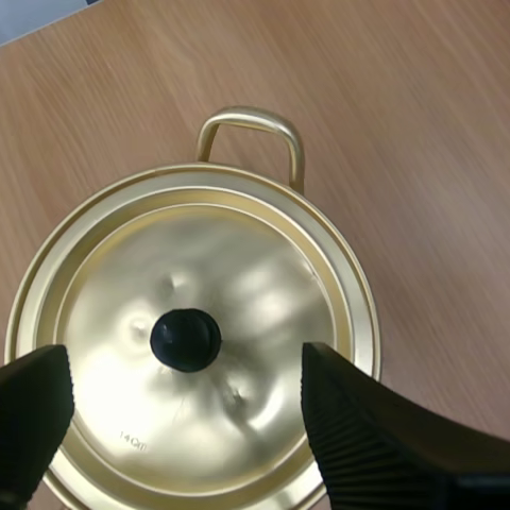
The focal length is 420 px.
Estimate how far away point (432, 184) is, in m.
0.270
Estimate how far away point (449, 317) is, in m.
0.250
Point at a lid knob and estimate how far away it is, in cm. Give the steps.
Location: (186, 340)
Opposite edges: (185, 309), (185, 372)
Apparent span = 372 − 309 = 63 px
Physical span ≈ 2.5 cm
Distance from the camera = focal length × physical span / apparent span = 420 × 2.5 / 63 = 16.7 cm
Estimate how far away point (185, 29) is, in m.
0.319
